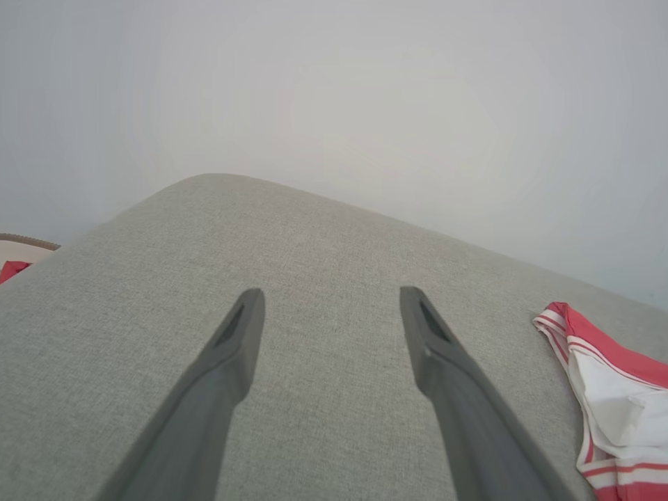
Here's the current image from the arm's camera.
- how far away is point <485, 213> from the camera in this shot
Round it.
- It's about 68 centimeters away.
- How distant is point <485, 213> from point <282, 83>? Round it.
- I get 47 centimeters.
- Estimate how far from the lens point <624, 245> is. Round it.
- 66 centimeters from the camera.
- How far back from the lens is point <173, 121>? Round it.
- Somewhere near 71 centimeters.
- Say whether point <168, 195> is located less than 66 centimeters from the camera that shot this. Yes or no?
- yes
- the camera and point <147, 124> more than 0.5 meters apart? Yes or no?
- yes
